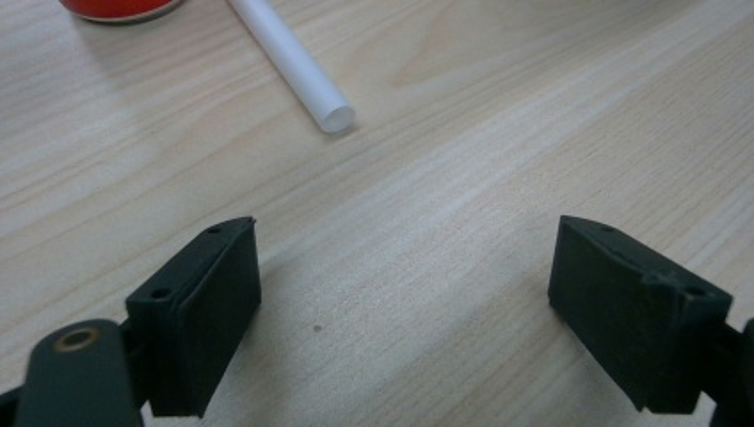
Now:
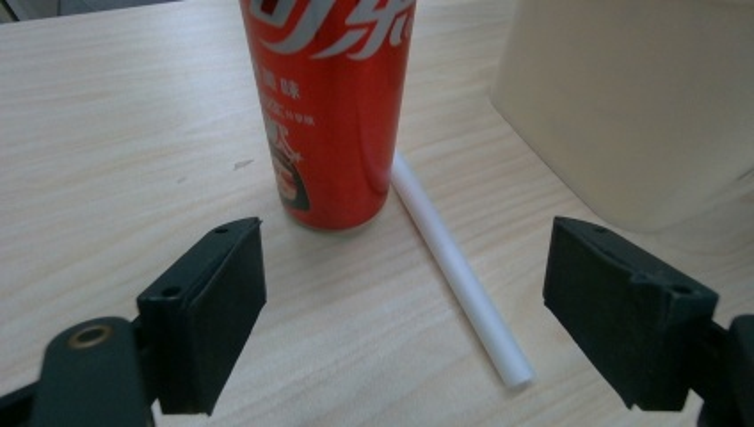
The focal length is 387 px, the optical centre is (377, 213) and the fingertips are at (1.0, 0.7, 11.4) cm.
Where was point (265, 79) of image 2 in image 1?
out of view
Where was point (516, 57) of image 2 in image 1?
out of view
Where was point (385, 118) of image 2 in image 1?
out of view
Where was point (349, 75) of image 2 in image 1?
out of view
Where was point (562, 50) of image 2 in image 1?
out of view
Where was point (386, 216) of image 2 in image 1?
[199, 3]
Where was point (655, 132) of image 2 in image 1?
out of view
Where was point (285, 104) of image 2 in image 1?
out of view
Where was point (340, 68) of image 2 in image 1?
out of view
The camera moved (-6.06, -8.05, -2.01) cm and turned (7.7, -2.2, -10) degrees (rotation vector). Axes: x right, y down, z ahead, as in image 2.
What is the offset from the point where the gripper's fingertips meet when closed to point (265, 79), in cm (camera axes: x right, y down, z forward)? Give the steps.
Same point in image 1: out of view, so can't triangulate
Depth by eye ≈ 12.7 cm
Right of the camera = (x − centre x) × depth ÷ focal length = (265 − 377) × 12.7 ÷ 387 = -3.7 cm
Down from the camera = (y − centre y) × depth ÷ focal length = (79 − 213) × 12.7 ÷ 387 = -4.4 cm
From the fingertips = (right, down, depth) − fingertips = (-3.7, -4.4, 12.7) − (1.0, 0.7, 11.4) = (-4.7, -5.1, 1.3) cm
Is that point where the fingertips would close? no
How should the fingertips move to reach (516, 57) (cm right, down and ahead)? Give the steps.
Same point in image 1: out of view, so can't triangulate
Depth by eye ≈ 22.8 cm
Right of the camera ≈ 8.3 cm
Down from the camera ≈ -9.3 cm
From the fingertips = (right, down, depth) − fingertips = (8.3, -9.3, 22.8) − (1.0, 0.7, 11.4) = (7.3, -10.0, 11.4) cm
Is that point where the fingertips would close? no
